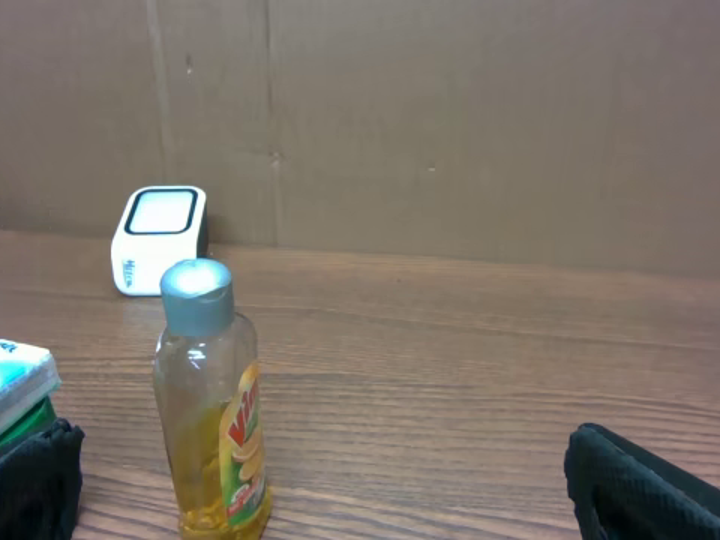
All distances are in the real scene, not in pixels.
spatial distance point (234,345) to point (321,63): 42.5 cm.
camera depth of point (23,291): 51.4 cm.
point (321,63) z-depth: 54.9 cm.
point (68,302)–point (23,291) distance: 6.6 cm.
point (68,302) vs point (170,92) farther: Point (170,92).
